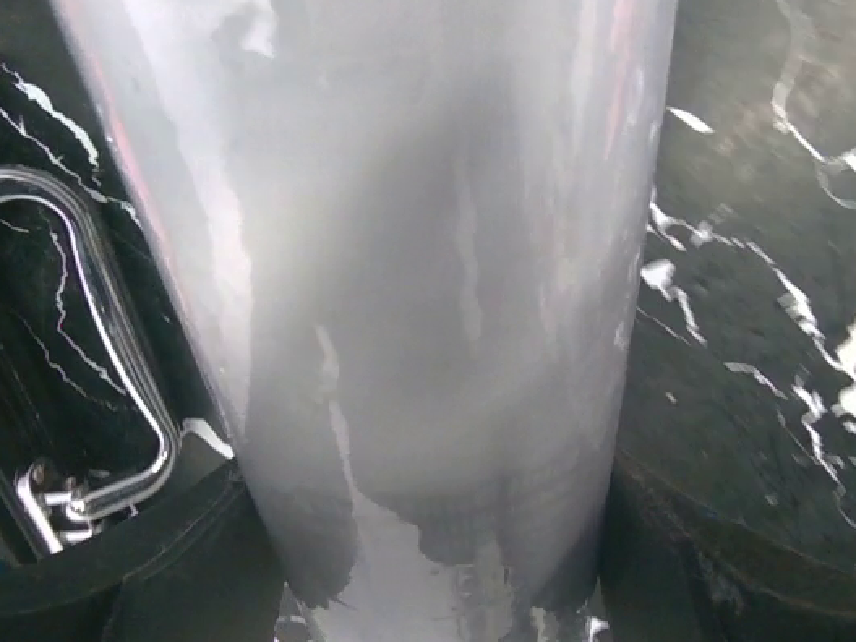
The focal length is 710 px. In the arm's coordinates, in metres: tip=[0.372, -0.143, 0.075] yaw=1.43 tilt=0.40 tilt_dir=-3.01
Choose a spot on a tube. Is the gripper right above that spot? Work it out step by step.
Tube: at (427, 299)
Going straight down, the gripper lands at: (442, 453)
Gap right in the image ≈ 0.006 m (measured in the arm's xy plane; from this camera angle, the point appears left of the landing spot)
Gap up in the image ≈ 0.062 m
Image right, in the arm's axes = (cos(yaw), sin(yaw)) = (cos(1.43), sin(1.43)) = (0.140, 0.990)
Image up, in the arm's axes = (-sin(yaw), cos(yaw)) = (-0.990, 0.140)
Move = gap right · image right + gap up · image up = 0.006 · (0.140, 0.990) + 0.062 · (-0.990, 0.140) = (-0.061, 0.015) m
Goal = tip + move = (0.372, -0.143) + (-0.061, 0.015) = (0.311, -0.128) m
Distance to move = √((-0.061)² + 0.015²) = 0.063 m
Lined up (within 0.02 m)? 0.063 ≥ 0.02, so no
